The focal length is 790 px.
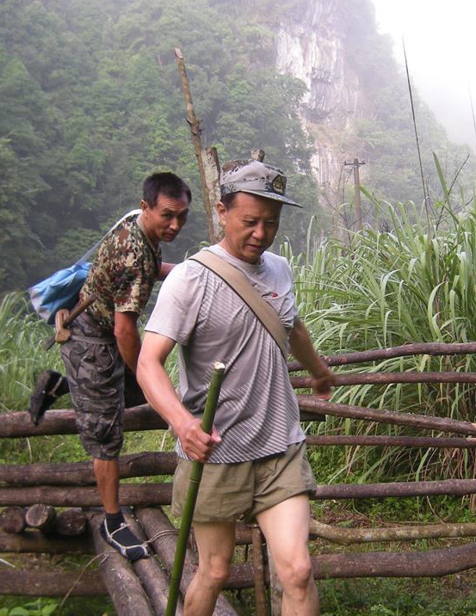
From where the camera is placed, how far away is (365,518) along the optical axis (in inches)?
190

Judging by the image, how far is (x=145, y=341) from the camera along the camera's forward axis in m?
2.29

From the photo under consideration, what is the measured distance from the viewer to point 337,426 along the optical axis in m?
5.35

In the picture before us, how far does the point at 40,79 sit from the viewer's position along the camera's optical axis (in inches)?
1323

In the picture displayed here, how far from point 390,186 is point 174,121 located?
949 centimetres

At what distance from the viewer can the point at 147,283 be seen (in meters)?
3.20

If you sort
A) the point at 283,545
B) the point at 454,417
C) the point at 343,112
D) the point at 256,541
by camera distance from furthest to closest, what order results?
the point at 343,112 > the point at 454,417 > the point at 256,541 > the point at 283,545

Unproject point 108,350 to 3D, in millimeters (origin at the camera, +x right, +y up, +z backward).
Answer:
(-573, -189, -3500)

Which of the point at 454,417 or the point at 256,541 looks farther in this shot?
the point at 454,417

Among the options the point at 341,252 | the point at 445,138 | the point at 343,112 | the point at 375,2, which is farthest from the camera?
the point at 375,2

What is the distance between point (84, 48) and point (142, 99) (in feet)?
15.6

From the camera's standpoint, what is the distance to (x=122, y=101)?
34.6 metres

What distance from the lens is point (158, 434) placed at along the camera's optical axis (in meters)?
7.33

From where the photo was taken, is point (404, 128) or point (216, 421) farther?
point (404, 128)

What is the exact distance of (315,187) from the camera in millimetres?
25820

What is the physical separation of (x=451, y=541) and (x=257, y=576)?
1588 mm

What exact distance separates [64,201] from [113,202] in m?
1.93

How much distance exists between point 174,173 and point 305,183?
24520mm

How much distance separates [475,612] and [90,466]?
192 centimetres

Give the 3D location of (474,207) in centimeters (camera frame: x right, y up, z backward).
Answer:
(155, 65, -519)

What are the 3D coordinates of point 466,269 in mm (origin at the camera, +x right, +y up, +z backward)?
(1397, 234, -4857)

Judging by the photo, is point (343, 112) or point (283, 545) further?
point (343, 112)

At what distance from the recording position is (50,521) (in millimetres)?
3748
